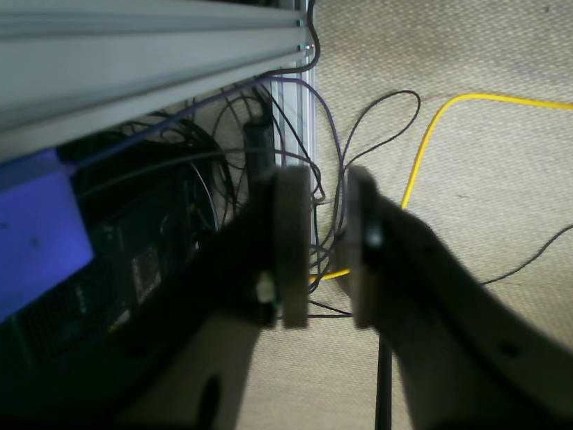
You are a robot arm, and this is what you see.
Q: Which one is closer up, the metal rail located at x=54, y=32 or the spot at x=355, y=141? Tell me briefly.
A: the metal rail located at x=54, y=32
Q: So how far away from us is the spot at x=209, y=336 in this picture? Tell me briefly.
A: Close to 2.7 inches.
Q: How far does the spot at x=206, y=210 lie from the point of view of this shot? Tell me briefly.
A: Roughly 27.7 inches.
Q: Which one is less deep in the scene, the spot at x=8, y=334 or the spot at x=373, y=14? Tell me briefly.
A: The spot at x=8, y=334, by the look of it.
